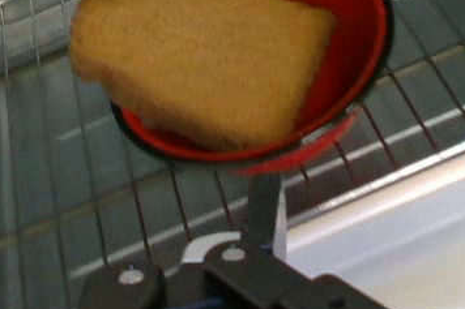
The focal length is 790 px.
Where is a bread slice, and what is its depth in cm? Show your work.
Location: (196, 48)
Opposite edges: (79, 4), (304, 94)
Apparent size = √((304 - 79)² + (94 - 4)²) = 242 px
Physical size ≈ 13.0 cm
Depth = focal length × physical size / apparent size = 790 × 13.0 / 242 = 42.4 cm
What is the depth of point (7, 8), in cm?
61.0
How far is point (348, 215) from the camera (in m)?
0.410
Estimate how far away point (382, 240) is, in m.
0.393
